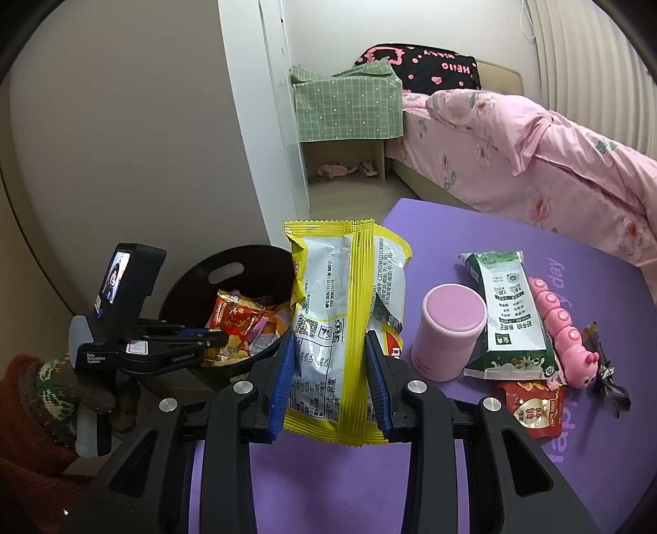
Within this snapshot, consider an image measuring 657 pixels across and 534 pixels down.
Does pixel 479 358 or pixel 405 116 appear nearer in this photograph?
pixel 479 358

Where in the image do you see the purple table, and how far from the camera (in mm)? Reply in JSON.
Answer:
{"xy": [328, 486], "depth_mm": 135}

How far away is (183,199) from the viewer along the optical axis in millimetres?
309

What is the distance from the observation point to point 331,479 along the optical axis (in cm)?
14.0

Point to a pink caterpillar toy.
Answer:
(567, 329)

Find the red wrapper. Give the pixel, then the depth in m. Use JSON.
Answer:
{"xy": [234, 318], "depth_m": 0.291}

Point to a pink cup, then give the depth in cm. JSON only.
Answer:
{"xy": [452, 329], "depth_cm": 15.0}

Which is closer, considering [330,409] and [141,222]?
[330,409]

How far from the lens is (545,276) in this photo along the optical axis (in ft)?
0.791

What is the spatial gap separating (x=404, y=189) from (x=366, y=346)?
1706mm

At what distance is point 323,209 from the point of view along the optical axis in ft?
5.122

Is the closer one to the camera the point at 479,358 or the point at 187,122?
the point at 479,358

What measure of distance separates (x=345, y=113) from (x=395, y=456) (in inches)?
67.91

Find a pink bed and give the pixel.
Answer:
(534, 164)

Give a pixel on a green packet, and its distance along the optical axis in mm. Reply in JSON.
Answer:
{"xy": [513, 312], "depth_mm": 181}

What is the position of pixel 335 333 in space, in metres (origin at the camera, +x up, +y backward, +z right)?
(-0.026, -0.114, 0.003)

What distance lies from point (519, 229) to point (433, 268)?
0.644ft

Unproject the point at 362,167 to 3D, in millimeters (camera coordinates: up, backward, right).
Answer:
(876, -1907, 273)

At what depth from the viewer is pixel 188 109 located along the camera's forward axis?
0.750 feet

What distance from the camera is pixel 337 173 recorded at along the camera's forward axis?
6.347 ft

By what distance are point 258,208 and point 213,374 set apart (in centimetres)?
22.6

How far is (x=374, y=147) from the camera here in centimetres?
175.8

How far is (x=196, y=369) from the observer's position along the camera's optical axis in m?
0.221
